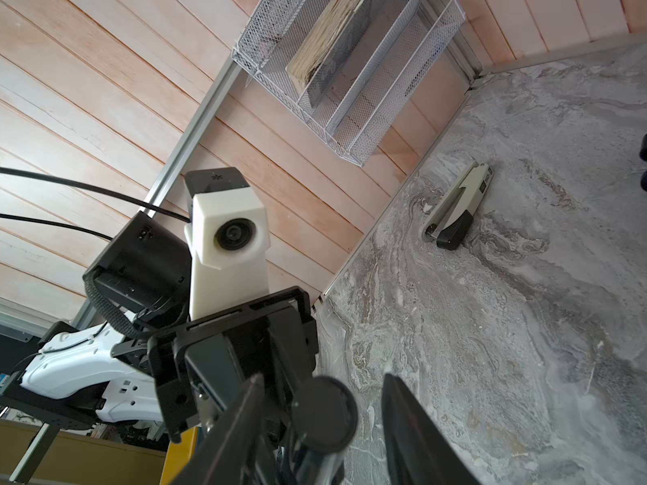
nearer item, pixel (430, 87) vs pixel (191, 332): pixel (191, 332)
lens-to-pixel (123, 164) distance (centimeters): 54.4
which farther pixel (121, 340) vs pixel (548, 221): pixel (548, 221)
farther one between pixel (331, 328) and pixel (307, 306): pixel (331, 328)
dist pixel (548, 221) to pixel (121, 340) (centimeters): 51.8
